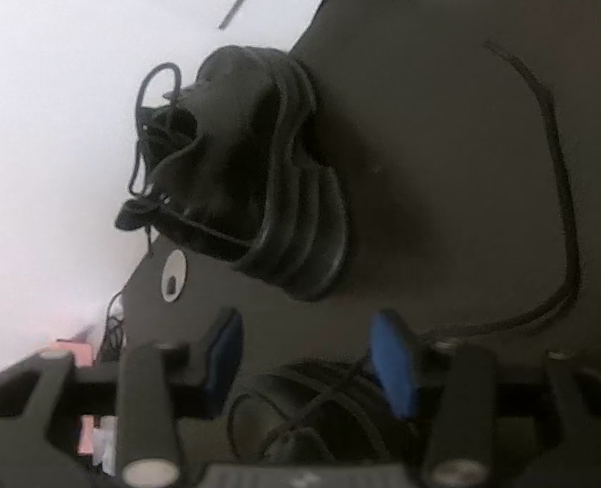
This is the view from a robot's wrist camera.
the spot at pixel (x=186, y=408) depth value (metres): 0.089
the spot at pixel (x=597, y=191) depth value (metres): 0.219
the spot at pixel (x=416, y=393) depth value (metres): 0.087
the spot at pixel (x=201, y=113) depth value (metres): 0.339
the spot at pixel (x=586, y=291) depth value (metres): 0.215
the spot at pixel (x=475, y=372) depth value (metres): 0.082
